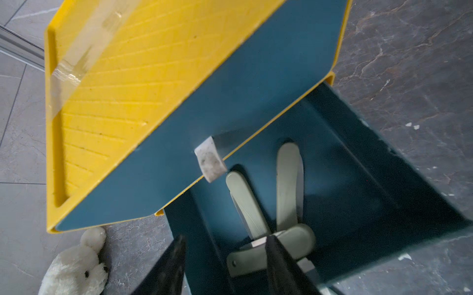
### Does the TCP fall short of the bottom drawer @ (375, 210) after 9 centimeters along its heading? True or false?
False

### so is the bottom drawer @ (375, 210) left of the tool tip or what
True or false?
False

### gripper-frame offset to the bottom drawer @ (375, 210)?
Right by 12.9 centimeters / down by 2.3 centimeters / forward by 4.5 centimeters

